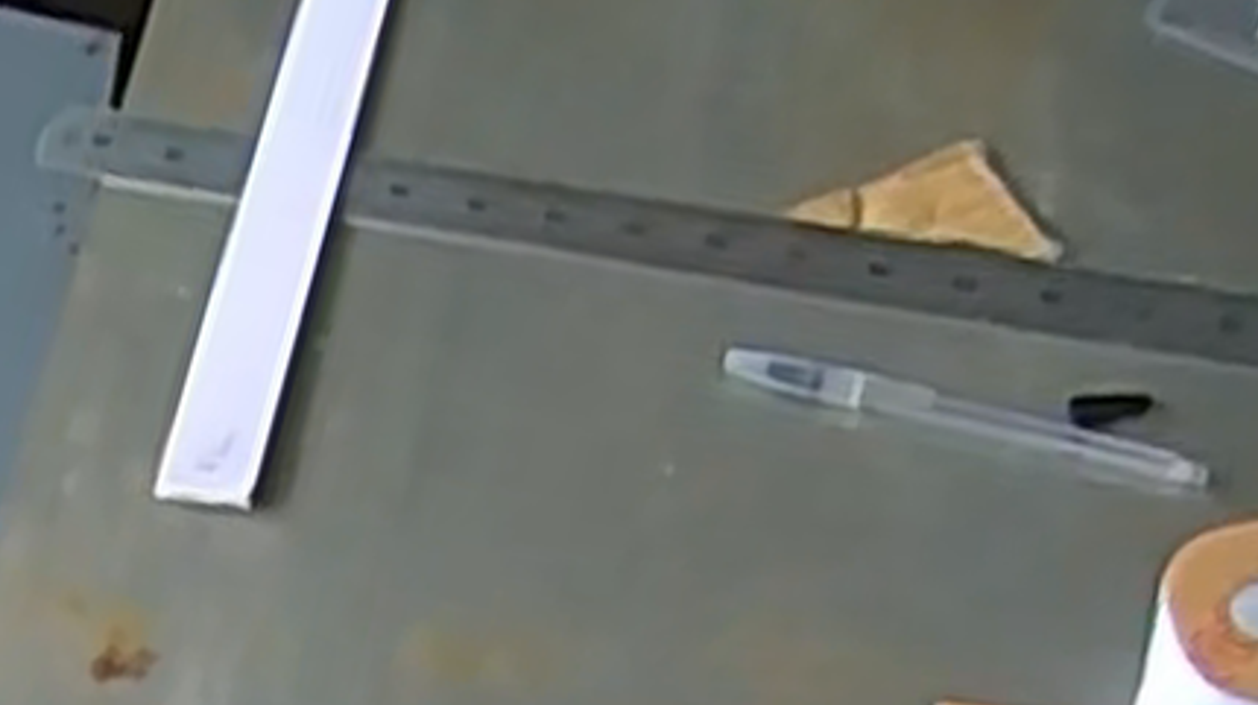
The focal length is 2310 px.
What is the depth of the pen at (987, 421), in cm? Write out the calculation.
Opposite edges: (720, 363), (1208, 477)
Actual span across the view ≈ 14.3 cm
Span in the image = √((1208 - 720)² + (477 - 363)²) = 501 px
Depth = focal length × actual span / span in the image = 2310 × 14.3 / 501 = 65.9 cm
